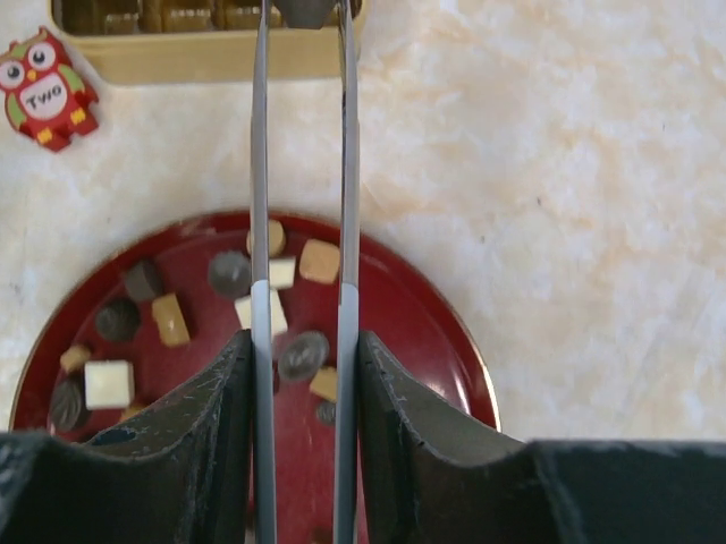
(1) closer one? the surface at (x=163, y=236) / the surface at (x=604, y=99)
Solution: surface at (x=163, y=236)
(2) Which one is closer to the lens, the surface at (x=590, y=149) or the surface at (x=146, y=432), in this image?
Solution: surface at (x=146, y=432)
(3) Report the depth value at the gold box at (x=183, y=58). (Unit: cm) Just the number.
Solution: 29.2
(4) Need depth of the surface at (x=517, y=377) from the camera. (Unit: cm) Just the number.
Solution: 33.4
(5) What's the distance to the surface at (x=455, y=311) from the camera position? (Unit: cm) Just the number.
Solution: 30.5
